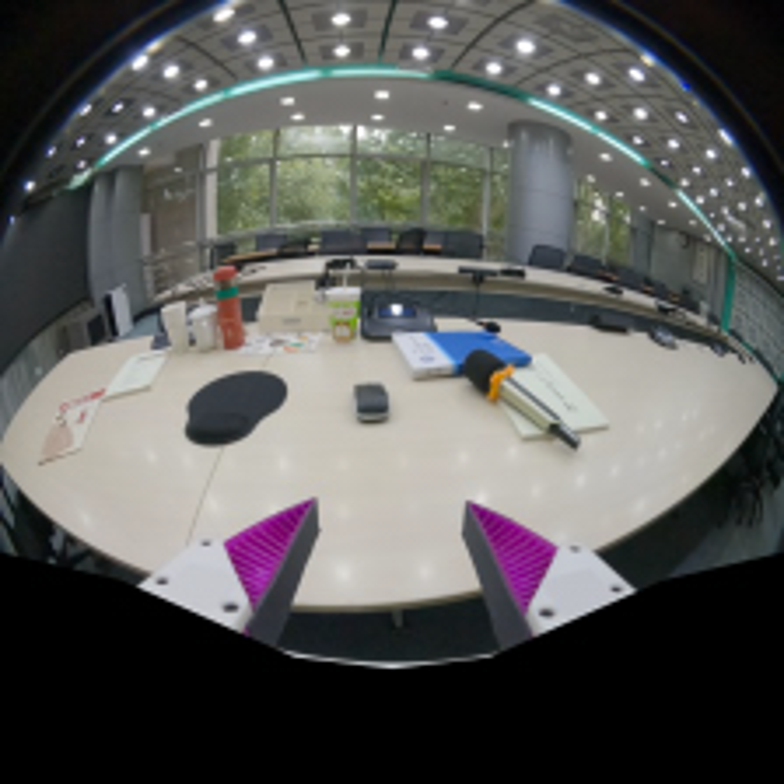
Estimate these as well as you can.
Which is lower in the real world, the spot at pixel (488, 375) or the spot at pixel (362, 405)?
the spot at pixel (362, 405)
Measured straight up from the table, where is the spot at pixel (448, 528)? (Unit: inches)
about 0 in
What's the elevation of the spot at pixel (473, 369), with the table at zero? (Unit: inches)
about 2 in
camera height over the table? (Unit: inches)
about 12 in
